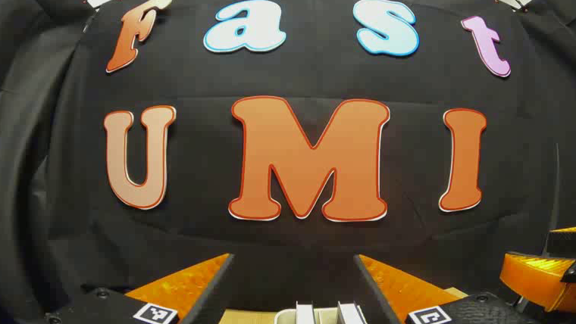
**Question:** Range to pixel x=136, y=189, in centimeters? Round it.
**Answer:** 59

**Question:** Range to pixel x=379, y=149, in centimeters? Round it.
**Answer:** 55

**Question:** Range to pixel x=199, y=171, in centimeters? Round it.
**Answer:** 57

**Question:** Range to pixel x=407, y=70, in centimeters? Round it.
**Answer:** 55

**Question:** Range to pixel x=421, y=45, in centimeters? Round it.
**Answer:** 55

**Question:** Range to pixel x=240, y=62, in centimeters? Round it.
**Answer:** 58

